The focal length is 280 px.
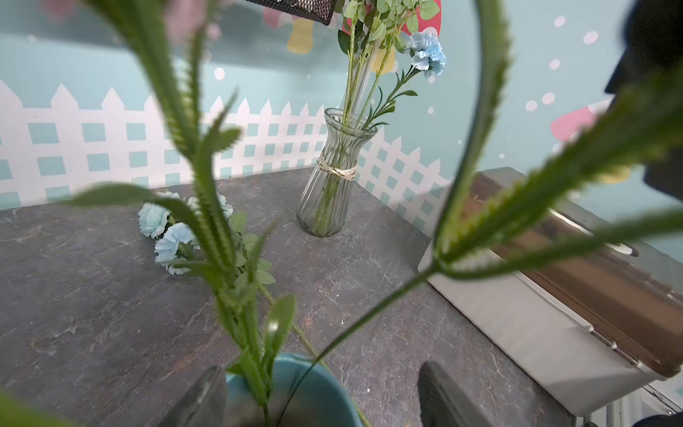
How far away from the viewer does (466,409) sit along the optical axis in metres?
0.073

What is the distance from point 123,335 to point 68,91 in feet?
1.138

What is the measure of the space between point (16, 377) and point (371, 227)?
0.584 metres

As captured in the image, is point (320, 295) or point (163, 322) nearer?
point (163, 322)

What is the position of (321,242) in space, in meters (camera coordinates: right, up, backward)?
(-0.042, -0.055, -0.564)

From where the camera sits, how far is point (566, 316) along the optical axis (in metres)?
0.422

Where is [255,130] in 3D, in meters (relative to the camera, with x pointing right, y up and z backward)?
(-0.209, 0.187, -0.675)

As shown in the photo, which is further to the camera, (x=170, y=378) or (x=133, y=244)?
(x=133, y=244)

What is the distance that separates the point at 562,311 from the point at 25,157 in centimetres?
81.0

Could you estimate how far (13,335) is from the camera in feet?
0.869

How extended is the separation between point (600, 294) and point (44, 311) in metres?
0.682

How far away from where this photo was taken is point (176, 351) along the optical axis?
31.1 centimetres

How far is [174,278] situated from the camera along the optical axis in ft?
1.260

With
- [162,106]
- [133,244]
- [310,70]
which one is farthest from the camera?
[310,70]

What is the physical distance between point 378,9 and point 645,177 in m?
0.481

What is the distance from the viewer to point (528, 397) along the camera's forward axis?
0.441m

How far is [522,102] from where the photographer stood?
0.600 metres

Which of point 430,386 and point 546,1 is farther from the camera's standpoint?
point 546,1

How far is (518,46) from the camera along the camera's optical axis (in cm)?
58.8

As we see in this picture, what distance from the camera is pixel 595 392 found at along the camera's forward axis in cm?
41.3

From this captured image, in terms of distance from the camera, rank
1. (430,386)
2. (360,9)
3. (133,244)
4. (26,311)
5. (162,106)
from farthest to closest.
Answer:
(360,9)
(133,244)
(26,311)
(430,386)
(162,106)

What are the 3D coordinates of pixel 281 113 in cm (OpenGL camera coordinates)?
(-15.3, 23.3, -70.9)

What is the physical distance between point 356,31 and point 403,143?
1.113 ft
